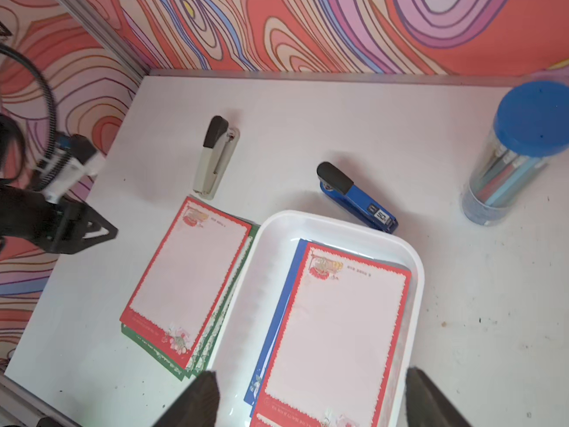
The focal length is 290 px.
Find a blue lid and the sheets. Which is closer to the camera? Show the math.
Blue lid: at (541, 116), depth ~ 26.1 cm
Sheets: at (343, 320), depth ~ 44.5 cm
Comparison: 26.1 < 44.5
Closer: blue lid
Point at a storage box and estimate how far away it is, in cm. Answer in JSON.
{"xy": [418, 276], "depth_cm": 37.5}
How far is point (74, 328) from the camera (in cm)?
58.1
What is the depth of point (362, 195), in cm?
46.0
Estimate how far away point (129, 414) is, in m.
0.494
